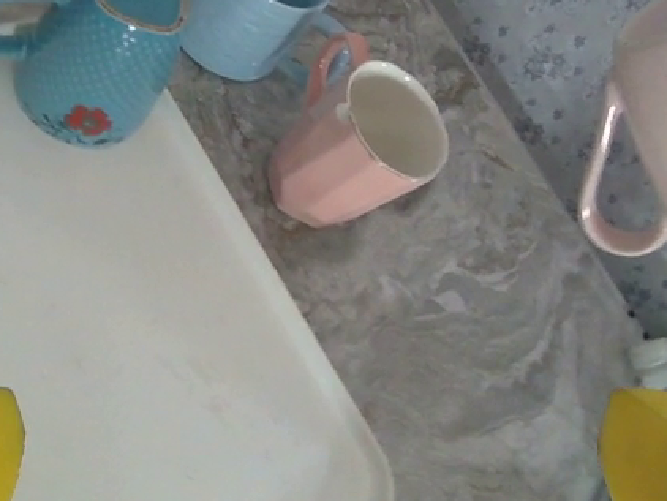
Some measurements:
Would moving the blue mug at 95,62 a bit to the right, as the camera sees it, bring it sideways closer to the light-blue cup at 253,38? Yes.
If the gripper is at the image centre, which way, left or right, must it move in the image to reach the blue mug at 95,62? Left.
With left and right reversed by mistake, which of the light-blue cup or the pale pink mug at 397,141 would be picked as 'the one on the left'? The pale pink mug.
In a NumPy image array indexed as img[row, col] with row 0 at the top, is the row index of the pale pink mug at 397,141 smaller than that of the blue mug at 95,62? No.
